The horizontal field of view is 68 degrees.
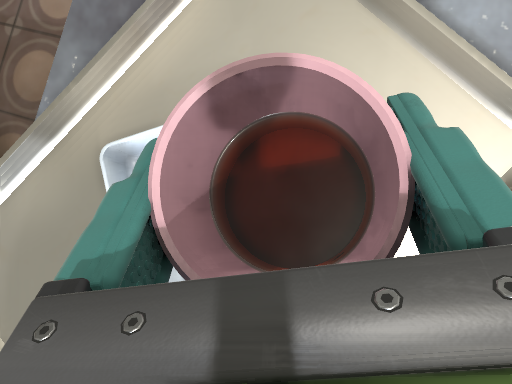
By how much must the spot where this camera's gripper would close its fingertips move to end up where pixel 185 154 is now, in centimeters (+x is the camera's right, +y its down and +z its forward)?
(-3.5, 0.5, -1.8)

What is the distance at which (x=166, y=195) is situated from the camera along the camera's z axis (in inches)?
4.86

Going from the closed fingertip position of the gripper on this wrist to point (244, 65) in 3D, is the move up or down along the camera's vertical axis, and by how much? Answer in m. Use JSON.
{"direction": "up", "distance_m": 0.021}

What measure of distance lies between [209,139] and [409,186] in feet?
0.251

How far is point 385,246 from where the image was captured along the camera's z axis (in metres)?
0.105

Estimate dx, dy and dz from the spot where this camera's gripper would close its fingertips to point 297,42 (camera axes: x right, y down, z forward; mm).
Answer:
(19, -86, 111)

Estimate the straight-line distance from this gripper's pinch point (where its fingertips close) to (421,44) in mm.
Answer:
156

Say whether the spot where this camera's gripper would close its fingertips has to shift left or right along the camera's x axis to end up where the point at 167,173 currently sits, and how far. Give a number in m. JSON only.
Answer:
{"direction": "left", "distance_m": 0.039}

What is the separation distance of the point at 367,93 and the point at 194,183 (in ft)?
0.240

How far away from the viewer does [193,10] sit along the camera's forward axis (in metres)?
0.280

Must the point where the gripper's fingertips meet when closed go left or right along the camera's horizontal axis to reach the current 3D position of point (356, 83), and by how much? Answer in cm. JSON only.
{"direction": "right", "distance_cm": 1.9}

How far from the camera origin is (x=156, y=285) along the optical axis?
7.3cm

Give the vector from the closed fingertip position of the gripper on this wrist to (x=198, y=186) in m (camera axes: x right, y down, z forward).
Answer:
(-0.033, 0.016, 0.000)

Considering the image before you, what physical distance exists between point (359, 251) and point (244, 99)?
6.9 centimetres

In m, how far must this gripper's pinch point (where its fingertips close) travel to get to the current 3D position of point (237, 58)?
0.143

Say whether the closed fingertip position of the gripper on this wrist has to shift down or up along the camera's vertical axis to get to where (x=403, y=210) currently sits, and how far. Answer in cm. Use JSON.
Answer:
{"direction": "down", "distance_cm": 2.3}

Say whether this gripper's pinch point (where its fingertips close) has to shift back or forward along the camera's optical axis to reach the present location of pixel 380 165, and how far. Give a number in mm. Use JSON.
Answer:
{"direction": "back", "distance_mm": 20}

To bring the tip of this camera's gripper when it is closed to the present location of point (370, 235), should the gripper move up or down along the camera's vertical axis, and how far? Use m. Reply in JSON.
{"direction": "down", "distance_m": 0.034}

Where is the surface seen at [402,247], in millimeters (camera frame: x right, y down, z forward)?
(93, 35, 240)

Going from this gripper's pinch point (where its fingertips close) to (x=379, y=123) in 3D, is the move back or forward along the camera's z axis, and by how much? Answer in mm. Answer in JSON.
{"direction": "back", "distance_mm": 41}
